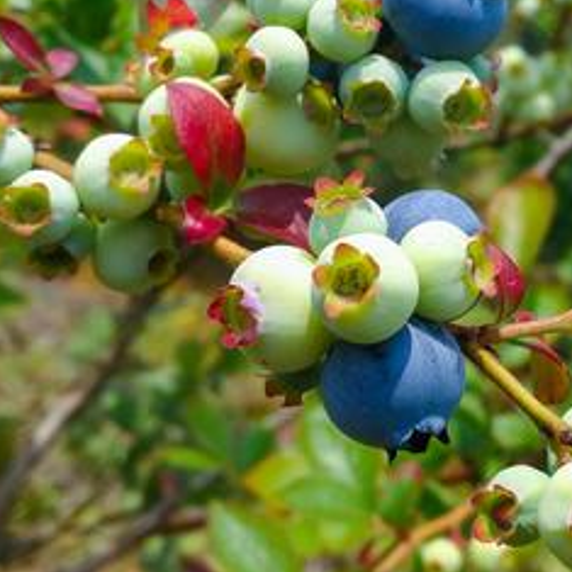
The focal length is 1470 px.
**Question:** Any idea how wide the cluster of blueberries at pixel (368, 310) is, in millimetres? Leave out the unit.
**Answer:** 27

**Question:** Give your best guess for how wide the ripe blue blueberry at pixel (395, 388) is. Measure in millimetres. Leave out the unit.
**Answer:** 14

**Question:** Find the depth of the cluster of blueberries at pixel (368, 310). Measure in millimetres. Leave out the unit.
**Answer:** 139

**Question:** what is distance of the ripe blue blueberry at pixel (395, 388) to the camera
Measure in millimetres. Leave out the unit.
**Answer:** 142

